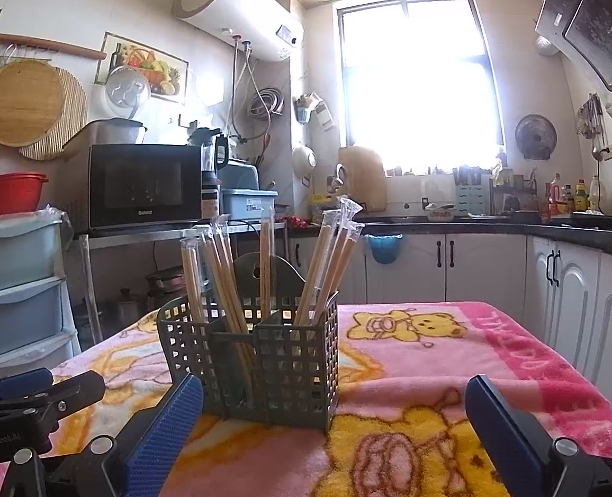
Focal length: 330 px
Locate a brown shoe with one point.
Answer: Not in view.
